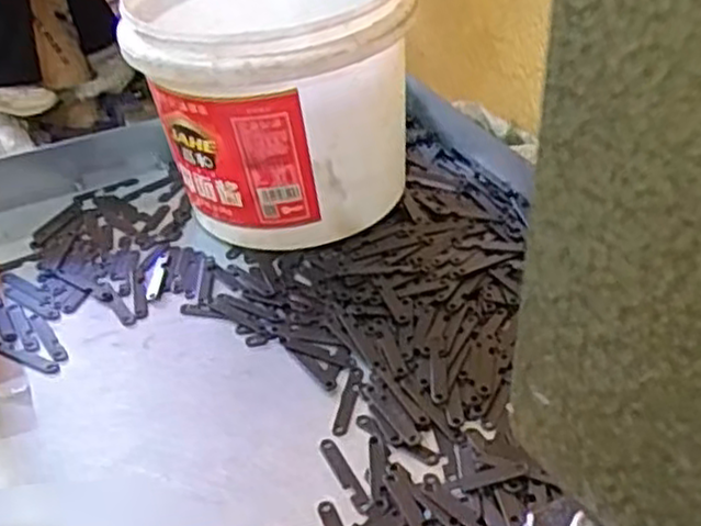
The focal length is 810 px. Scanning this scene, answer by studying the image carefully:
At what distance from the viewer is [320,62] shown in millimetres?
478

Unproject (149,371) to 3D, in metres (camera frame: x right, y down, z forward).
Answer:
(-0.117, 0.064, 0.476)

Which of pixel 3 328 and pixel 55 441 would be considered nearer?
pixel 55 441

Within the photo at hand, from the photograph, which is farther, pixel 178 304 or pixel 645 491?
pixel 178 304

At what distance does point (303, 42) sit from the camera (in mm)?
468

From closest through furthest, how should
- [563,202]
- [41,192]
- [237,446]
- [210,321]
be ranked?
[563,202], [237,446], [210,321], [41,192]

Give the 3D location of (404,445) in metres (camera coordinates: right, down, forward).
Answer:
(0.028, 0.095, 0.416)

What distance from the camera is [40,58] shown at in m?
2.45

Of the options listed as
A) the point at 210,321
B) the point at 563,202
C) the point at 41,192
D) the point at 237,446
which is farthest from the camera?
the point at 41,192

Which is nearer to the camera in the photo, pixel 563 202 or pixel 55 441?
pixel 563 202

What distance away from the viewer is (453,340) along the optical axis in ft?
1.54

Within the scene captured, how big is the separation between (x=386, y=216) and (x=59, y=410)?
0.25 metres

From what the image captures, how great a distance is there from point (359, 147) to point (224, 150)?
85 mm

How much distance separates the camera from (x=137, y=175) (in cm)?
66.0

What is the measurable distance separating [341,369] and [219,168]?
160 millimetres

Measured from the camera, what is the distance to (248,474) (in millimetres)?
404

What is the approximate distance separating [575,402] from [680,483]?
0.65 inches

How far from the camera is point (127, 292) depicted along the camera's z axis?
0.54 metres

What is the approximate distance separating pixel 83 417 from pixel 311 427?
127mm

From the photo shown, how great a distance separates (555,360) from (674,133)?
0.04m

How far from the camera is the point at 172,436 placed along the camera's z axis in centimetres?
43.2

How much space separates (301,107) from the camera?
0.49 m

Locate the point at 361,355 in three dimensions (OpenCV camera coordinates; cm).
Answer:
(0.7, 5.4, 47.4)
